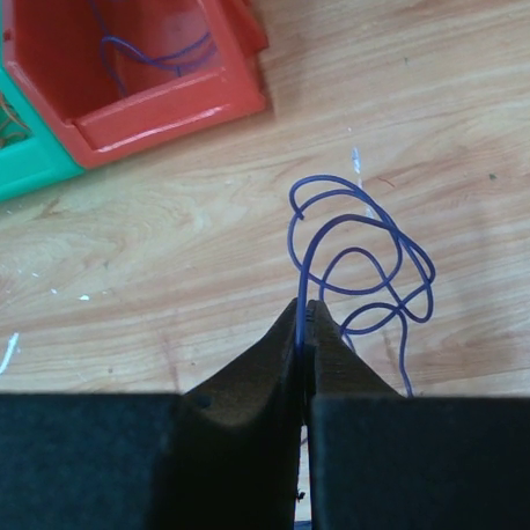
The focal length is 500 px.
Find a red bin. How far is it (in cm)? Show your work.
Location: (117, 104)
Edges: (20, 87), (250, 7)
Apparent span = sqrt((250 - 20)^2 + (87 - 7)^2) = 244 px
Physical span ≈ 12.8 cm
Distance from the camera = focal length * physical span / apparent span = 500 * 12.8 / 244 = 26.2 cm
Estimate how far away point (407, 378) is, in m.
0.242
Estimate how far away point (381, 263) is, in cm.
25.6
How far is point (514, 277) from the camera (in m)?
0.235
